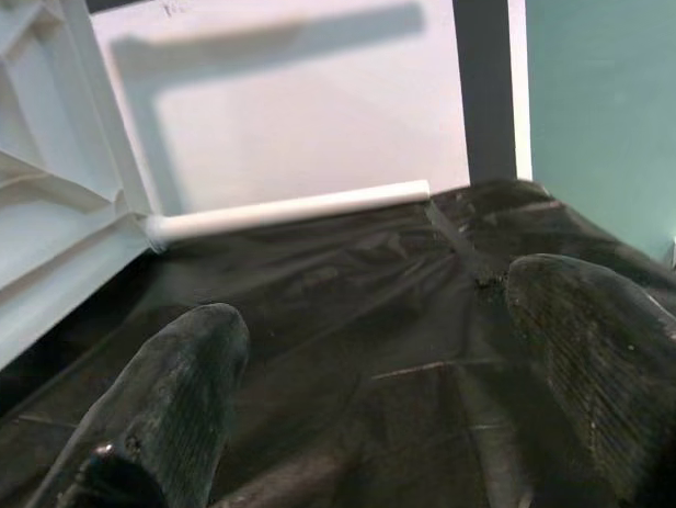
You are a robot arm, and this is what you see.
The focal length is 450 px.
1. How far from the camera would you say the surface at 214,326 is, in cm? Tell me briefly.
Around 8.1 centimeters.
2. Judging from the image, how far is the surface at 192,356 from the surface at 640,300, in cm? Tell me briefly.
Best guess: 7.2 centimeters.
3. The surface at 616,453 from the surface at 214,326, distance, in cm? Tell me briefly.
Approximately 6.7 centimeters.
